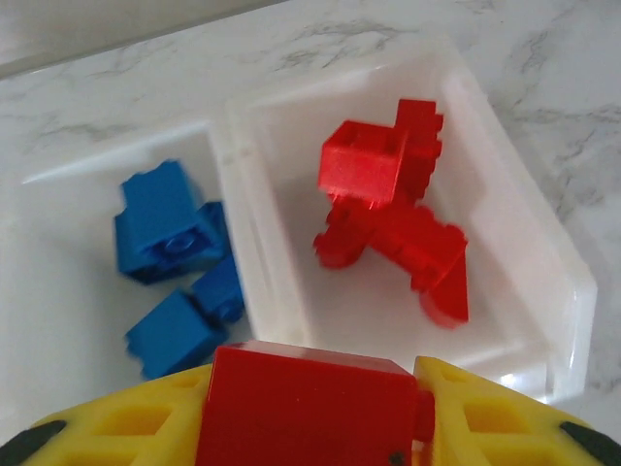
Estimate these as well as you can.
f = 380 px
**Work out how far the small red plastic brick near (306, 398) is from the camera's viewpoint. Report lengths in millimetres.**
64 mm.

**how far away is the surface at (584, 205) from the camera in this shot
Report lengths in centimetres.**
23.3 cm.

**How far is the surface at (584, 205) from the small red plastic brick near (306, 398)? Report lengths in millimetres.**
244 mm.

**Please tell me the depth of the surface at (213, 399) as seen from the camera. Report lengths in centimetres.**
6.8 cm.

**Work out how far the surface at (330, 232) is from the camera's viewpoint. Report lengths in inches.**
8.3 in.

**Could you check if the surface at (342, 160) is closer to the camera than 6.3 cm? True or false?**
False.

